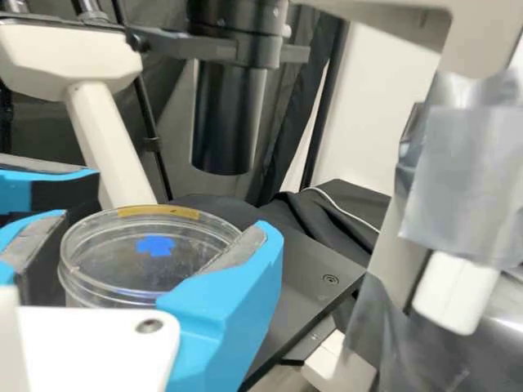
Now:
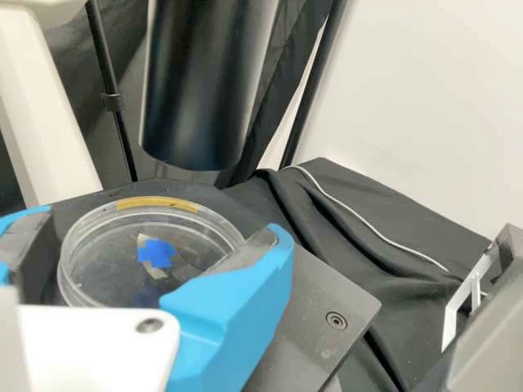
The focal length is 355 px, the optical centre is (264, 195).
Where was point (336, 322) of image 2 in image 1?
[330, 280]
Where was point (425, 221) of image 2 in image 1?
hidden
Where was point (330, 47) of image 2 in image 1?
[335, 81]
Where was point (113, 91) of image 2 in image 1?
[154, 135]
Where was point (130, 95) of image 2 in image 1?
[163, 138]
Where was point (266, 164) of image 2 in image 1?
[287, 187]
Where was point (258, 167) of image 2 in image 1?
[280, 190]
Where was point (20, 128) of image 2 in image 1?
[101, 163]
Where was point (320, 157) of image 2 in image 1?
[335, 178]
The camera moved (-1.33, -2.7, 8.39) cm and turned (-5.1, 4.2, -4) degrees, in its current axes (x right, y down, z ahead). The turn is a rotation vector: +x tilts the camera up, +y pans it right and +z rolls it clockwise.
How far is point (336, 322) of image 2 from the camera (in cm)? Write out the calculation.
Match in image 1: (330, 280)
Lens distortion: small
Corrected for the turn = (330, 280) rotated by (5.1, -4.2, 4) degrees = (298, 250)
Parallax in y = 250 - 322 = -72 px
Pixels from centre = 250 - 195 = 55 px
Depth = (focal length * move down - pixels from centre * move ahead) / parallax = (355 * (-2.7) - 55 * 8.39) / (-72) = (-958.5 - 461.45) / (-72) = -1419.95 / (-72) = 19.7 cm
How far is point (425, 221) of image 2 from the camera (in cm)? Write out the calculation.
Match in image 1: hidden, so can't triangulate
Estimated depth ~ 77.6 cm
